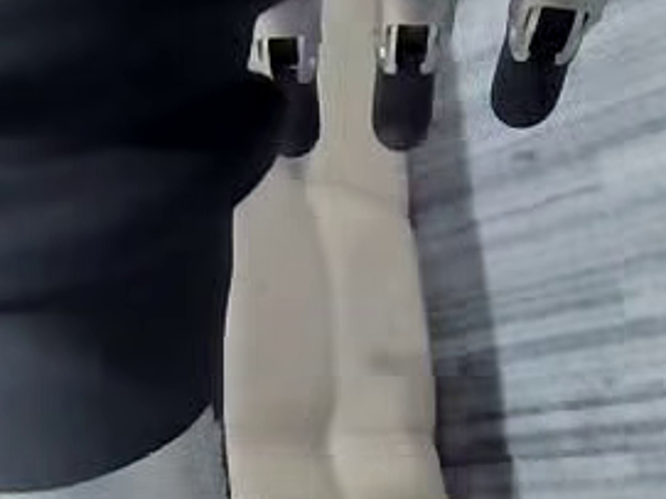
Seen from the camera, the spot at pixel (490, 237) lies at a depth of 0.687 m.
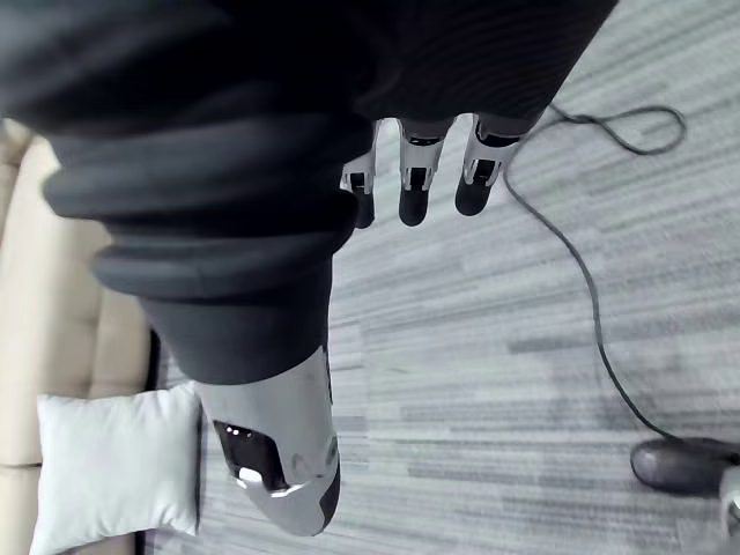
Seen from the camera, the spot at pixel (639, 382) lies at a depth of 0.517 m.
